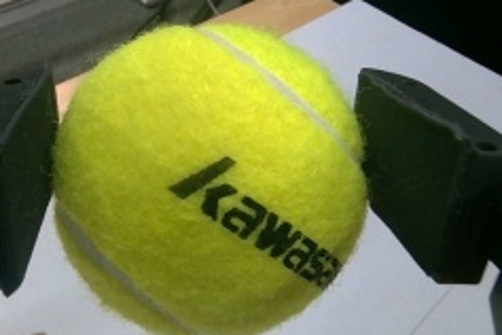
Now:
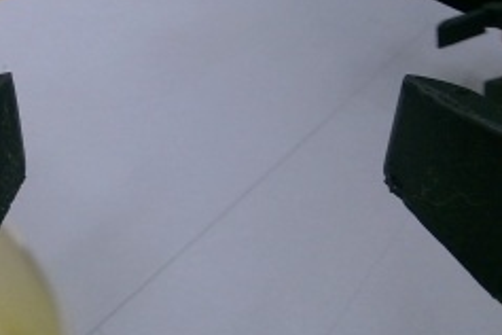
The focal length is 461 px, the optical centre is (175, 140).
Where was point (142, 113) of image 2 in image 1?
hidden
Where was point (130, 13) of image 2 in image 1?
hidden
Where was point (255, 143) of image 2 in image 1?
[370, 323]
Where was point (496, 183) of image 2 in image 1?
on the gripper
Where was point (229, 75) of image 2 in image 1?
hidden
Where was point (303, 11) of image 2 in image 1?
hidden
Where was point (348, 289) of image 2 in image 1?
out of view
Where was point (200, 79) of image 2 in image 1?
hidden
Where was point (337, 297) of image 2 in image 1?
out of view
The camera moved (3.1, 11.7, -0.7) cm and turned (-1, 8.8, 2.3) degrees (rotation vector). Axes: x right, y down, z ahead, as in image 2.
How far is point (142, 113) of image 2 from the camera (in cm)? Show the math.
In image 1: hidden, so can't triangulate
Depth by eye ≈ 35.5 cm
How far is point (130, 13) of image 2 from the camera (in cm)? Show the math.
In image 1: hidden, so can't triangulate
Depth by eye ≈ 44.7 cm
